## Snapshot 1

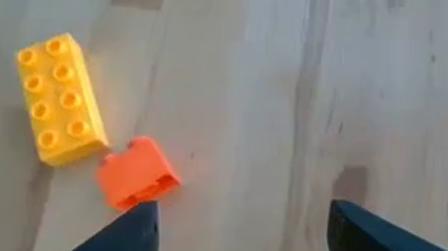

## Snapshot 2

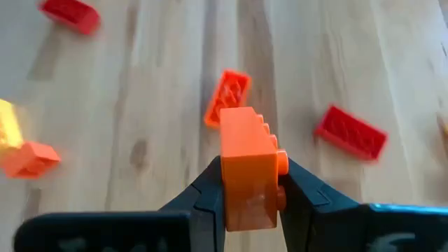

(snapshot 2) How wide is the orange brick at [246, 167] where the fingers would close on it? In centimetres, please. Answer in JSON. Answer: {"answer_cm": 2.0}
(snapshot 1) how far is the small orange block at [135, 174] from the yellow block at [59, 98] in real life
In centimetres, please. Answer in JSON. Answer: {"answer_cm": 6.3}
